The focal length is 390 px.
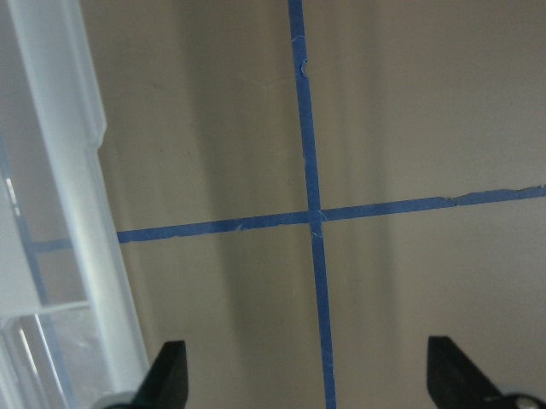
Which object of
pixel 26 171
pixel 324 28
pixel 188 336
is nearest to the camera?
pixel 324 28

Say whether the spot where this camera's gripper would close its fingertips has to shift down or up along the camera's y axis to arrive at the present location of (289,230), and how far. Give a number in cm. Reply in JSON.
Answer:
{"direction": "up", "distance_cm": 3.6}

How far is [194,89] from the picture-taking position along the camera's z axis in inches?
11.61

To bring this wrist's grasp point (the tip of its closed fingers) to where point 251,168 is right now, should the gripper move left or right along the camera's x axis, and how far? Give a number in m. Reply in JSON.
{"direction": "left", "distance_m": 0.032}

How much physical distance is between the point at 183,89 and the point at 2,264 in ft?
0.692

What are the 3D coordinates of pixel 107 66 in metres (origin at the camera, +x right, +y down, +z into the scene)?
(-0.126, -0.100, 0.289)

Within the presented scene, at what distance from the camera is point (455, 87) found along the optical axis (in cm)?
29.9

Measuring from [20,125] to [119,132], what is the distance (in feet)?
0.244

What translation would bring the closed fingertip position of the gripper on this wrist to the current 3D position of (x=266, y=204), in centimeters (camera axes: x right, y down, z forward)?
(-2.0, -5.8, 15.9)

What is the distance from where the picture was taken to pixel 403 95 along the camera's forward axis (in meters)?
0.299

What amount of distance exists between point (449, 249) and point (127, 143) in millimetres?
275

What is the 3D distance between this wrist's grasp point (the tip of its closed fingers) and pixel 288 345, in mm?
205

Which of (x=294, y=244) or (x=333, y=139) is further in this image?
(x=294, y=244)

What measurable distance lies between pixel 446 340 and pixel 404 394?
0.892 ft

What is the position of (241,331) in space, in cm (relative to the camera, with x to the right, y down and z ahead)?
(-3.3, 11.4, 34.7)

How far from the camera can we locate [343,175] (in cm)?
31.4

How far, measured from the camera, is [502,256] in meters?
0.335

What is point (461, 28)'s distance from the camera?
0.946 feet

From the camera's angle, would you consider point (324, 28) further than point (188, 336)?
No

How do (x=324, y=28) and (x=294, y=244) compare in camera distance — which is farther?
(x=294, y=244)

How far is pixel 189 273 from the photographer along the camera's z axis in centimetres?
33.2

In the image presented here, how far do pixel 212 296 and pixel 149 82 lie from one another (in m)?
0.181

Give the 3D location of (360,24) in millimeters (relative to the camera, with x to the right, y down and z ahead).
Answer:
(60, -129, 286)

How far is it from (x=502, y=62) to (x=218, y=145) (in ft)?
0.731

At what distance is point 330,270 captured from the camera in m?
0.335

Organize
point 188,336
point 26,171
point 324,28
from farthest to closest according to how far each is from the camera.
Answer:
1. point 188,336
2. point 26,171
3. point 324,28

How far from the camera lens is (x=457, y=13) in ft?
0.937
